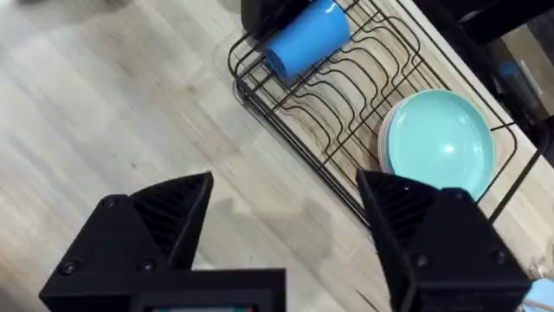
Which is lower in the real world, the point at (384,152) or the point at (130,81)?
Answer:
The one that's lower is the point at (130,81).
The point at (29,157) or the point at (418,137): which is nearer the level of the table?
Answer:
The one that's lower is the point at (29,157).
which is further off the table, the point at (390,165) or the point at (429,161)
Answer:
The one that's higher is the point at (390,165).
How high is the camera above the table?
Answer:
The camera is 45.2 cm above the table.
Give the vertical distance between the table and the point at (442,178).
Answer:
The point at (442,178) is 4.7 cm above the table.
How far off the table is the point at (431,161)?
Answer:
Relative to the table, the height of the point at (431,161) is 4.5 cm.
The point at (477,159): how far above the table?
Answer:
Relative to the table, the height of the point at (477,159) is 5.3 cm.
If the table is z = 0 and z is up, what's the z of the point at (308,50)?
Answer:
Measured up from the table, the point at (308,50) is at 7.3 cm.
